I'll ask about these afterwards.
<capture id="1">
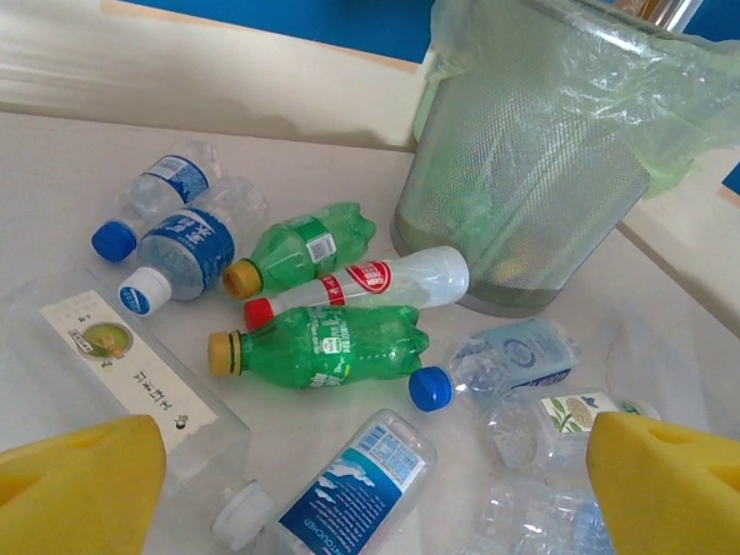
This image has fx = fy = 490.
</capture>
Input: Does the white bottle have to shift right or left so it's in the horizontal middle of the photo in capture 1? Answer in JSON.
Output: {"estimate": "right"}
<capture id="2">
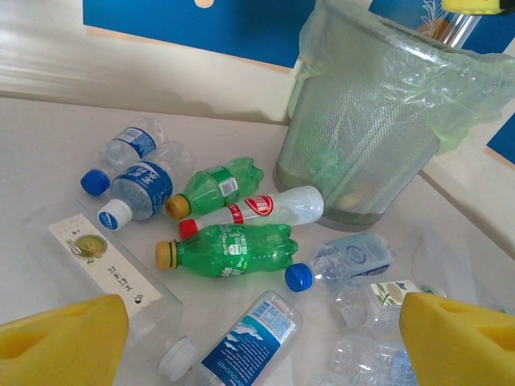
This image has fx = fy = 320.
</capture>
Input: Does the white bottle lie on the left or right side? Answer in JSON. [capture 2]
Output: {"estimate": "left"}
